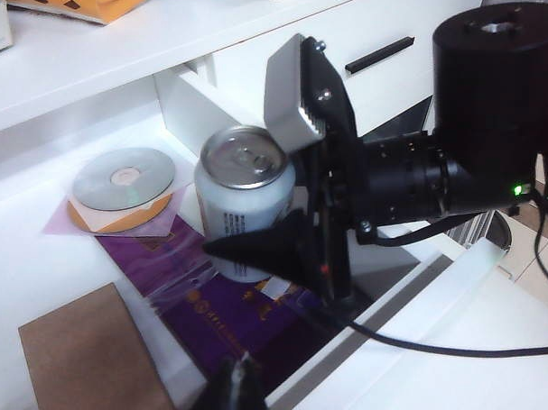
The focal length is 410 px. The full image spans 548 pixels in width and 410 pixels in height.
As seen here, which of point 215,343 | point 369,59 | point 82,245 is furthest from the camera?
point 369,59

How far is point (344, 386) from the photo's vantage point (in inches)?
8.43

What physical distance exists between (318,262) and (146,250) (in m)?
0.250

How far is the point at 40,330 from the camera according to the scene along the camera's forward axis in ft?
1.107

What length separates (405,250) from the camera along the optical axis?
0.985ft

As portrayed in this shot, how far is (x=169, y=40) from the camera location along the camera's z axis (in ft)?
1.423

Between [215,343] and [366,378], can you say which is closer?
[366,378]

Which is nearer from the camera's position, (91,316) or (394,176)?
(394,176)

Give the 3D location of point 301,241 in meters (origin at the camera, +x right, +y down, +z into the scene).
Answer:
(0.015, 0.020, 0.225)

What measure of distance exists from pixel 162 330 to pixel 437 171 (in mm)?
261

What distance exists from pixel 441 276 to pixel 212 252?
149 mm

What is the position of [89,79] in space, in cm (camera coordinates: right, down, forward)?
(-17.0, -11.6, 38.3)

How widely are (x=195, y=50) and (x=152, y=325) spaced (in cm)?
28.2

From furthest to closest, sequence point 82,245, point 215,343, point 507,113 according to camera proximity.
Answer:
point 82,245, point 215,343, point 507,113

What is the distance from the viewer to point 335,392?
212 millimetres

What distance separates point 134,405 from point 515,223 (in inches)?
71.26

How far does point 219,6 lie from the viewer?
49.2 centimetres

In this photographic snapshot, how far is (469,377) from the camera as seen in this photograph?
0.340m

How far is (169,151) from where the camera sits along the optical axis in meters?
0.543

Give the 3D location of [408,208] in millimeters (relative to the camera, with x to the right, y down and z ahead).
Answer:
(81, 2, 248)

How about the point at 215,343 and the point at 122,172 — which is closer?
the point at 215,343

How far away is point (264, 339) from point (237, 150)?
0.170m

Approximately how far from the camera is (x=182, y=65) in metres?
0.472
